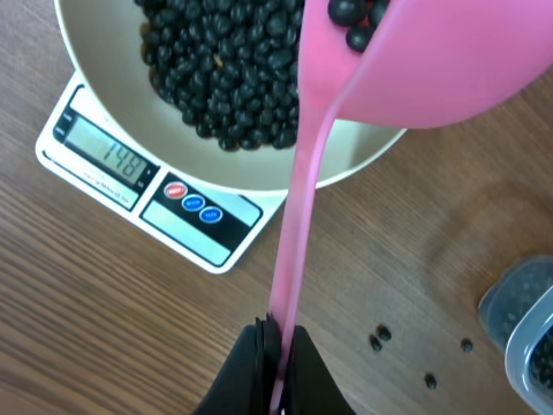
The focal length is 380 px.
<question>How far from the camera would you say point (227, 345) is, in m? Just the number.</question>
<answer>0.303</answer>
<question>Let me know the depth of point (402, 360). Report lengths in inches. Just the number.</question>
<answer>12.7</answer>
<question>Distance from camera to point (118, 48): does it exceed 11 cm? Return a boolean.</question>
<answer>True</answer>
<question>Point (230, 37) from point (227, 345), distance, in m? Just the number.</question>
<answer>0.229</answer>
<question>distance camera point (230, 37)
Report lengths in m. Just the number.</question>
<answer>0.192</answer>
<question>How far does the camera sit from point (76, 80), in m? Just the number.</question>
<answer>0.226</answer>
